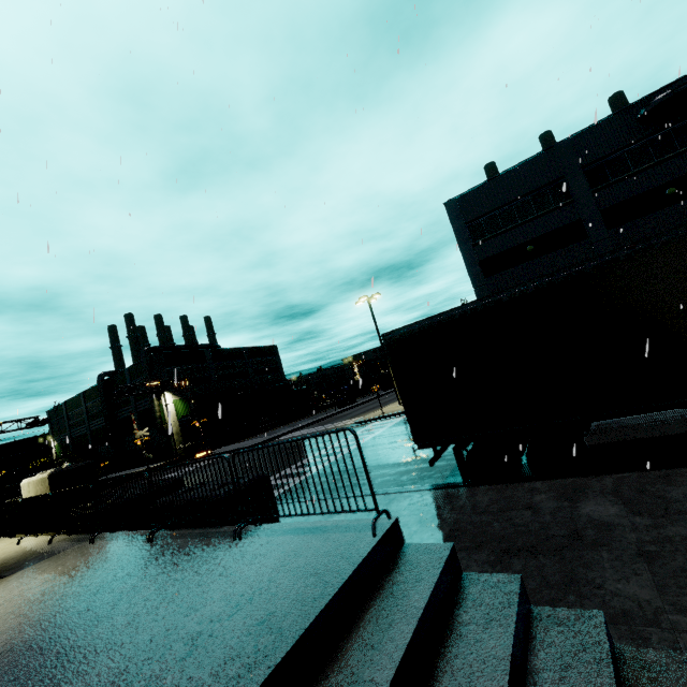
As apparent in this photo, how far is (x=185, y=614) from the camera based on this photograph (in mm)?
2779

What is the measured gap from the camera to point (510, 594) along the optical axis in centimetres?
272

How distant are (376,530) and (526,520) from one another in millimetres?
3508

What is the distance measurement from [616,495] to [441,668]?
15.9 ft

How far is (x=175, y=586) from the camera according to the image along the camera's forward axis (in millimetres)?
3352

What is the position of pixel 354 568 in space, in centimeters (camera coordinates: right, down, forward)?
(9, 179, 273)

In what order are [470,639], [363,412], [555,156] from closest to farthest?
[470,639] < [555,156] < [363,412]

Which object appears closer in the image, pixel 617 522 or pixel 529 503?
pixel 617 522

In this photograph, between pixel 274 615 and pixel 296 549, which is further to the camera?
pixel 296 549

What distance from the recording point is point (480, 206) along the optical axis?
26.8 metres

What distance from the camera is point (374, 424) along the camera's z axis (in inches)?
966

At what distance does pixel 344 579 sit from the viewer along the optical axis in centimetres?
262

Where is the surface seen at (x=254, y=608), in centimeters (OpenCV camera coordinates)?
(-67, 199, 258)

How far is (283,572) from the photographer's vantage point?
3.00 metres

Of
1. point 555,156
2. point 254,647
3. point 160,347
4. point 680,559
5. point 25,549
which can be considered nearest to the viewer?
point 254,647

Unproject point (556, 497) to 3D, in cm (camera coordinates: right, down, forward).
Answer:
(365, 264, 588)

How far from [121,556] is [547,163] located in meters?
30.7

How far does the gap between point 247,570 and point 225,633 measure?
896mm

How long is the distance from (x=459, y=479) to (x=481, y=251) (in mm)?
22380

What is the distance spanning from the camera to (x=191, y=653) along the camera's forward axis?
7.44 feet

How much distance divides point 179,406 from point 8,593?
4839 cm

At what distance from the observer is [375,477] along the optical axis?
443 inches

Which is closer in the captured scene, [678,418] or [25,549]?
[25,549]
